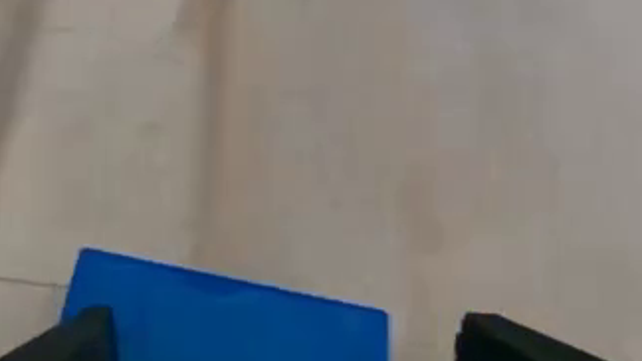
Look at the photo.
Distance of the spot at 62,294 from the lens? 11.3 centimetres
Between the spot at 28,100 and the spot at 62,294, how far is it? 4.4 centimetres
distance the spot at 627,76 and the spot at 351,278 10.5 centimetres
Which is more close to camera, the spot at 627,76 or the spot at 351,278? the spot at 351,278
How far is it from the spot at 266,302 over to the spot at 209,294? 1.0 centimetres
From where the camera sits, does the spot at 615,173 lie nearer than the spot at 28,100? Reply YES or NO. NO
